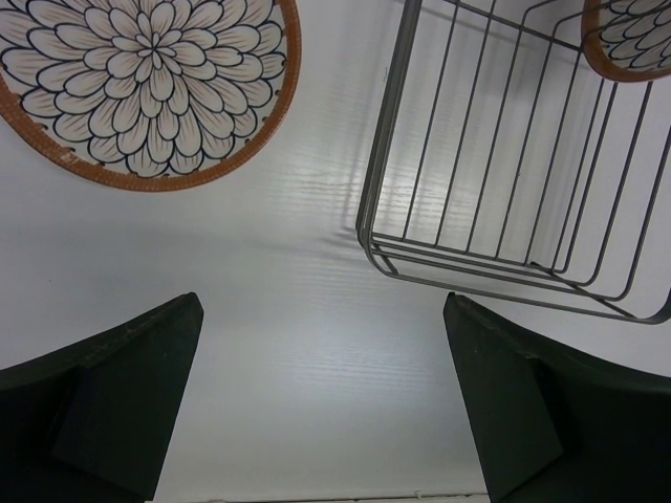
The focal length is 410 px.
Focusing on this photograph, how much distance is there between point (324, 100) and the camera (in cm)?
32.8

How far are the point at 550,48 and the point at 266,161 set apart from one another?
10.60 inches

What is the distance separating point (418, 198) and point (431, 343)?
13.5cm

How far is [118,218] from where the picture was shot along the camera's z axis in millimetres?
309

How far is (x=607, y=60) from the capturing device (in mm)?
324

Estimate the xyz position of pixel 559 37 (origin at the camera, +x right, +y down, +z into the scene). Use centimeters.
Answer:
(19.6, -19.2, 36.3)

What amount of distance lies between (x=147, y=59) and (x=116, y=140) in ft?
0.20

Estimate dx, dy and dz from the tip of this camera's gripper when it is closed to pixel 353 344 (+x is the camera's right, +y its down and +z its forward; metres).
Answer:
(0.020, 0.064, 0.217)

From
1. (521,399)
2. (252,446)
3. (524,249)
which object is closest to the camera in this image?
(521,399)

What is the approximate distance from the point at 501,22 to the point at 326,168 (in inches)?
7.64

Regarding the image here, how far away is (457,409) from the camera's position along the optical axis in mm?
399

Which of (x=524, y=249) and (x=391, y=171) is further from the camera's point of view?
(x=524, y=249)

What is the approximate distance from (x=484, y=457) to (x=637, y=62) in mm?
330

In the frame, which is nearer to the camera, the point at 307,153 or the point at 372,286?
the point at 307,153

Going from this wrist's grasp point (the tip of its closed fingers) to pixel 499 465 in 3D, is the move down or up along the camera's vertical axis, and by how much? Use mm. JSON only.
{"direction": "down", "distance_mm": 34}

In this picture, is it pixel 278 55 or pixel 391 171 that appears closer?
pixel 278 55

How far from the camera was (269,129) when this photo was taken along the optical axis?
0.29 m

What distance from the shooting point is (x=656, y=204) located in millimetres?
417

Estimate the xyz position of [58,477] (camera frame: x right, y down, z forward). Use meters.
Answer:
(-0.051, 0.041, 0.074)

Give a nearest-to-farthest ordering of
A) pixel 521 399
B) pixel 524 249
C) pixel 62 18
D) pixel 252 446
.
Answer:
1. pixel 521 399
2. pixel 62 18
3. pixel 252 446
4. pixel 524 249

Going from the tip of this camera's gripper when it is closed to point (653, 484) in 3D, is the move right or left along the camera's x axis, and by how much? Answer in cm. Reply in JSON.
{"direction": "right", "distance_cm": 5.0}

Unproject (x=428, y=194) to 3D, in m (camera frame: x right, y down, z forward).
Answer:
(0.078, -0.050, 0.359)

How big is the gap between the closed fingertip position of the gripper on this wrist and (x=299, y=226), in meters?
0.20

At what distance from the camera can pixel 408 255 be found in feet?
1.20

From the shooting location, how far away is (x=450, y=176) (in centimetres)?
36.2

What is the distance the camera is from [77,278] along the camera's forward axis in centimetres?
30.9

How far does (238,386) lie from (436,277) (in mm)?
199
